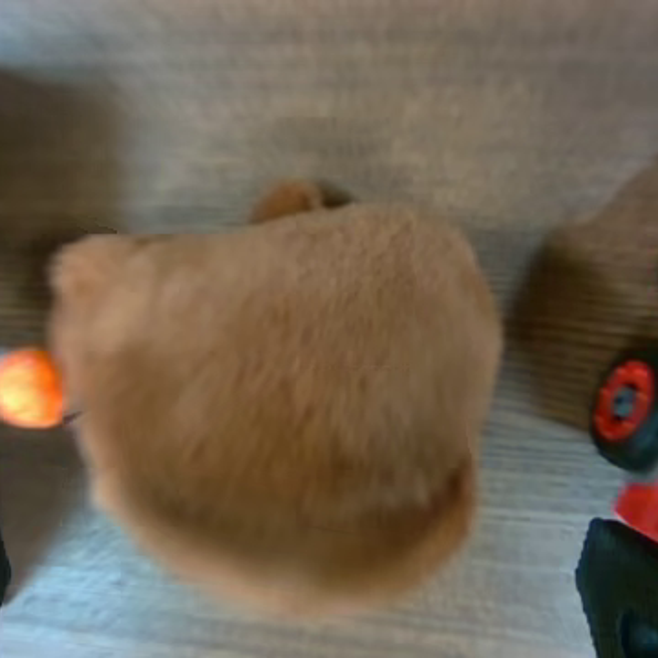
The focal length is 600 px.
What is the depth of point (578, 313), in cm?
17.1
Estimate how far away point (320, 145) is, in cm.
17.2
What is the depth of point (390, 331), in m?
0.102
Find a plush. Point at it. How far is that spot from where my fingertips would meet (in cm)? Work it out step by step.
Where the fingertips would meet: at (289, 544), depth ≈ 9.5 cm
Plush: at (278, 346), depth ≈ 10.1 cm
Ahead = object depth - fingertip depth = 10.1 - 9.5 = 0.6 cm
Right of the fingertips ≈ -0.2 cm
Down from the fingertips ≈ -3.2 cm
Straight-line distance = √(ahead² + right² + down²) = √(0.6² + (-0.2)² + (-3.2)²) = 3.3 cm
